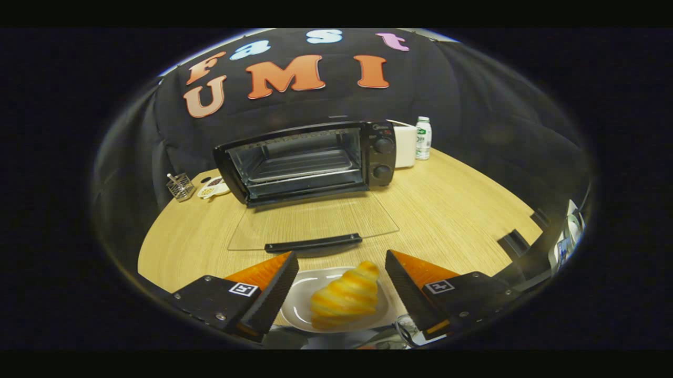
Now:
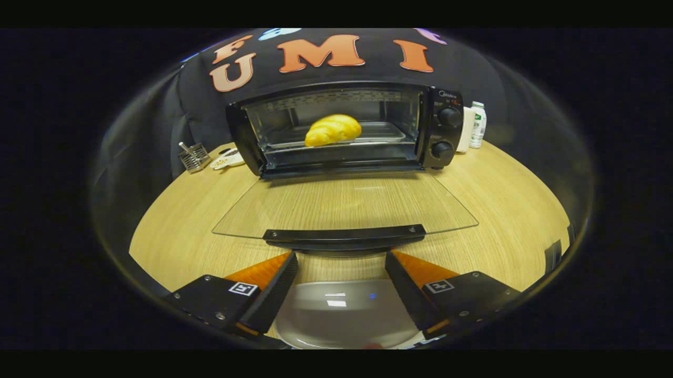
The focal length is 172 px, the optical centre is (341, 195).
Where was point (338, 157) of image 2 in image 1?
[304, 186]
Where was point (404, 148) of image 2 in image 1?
[353, 174]
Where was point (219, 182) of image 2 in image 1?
[210, 210]
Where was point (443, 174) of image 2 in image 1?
[389, 189]
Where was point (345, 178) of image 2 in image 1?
[311, 201]
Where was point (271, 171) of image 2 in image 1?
[254, 200]
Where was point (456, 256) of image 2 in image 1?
[394, 248]
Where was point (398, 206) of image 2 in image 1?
[350, 218]
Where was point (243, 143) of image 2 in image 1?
[230, 179]
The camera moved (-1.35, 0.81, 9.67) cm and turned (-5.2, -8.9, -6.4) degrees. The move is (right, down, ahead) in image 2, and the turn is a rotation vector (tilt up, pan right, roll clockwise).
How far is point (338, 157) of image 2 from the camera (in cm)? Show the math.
In image 1: (304, 186)
Lens distortion: too large to triangulate
Depth by eye ≈ 28.2 cm
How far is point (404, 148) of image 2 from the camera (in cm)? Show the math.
In image 1: (353, 174)
Lens distortion: too large to triangulate
Depth by eye ≈ 26.2 cm
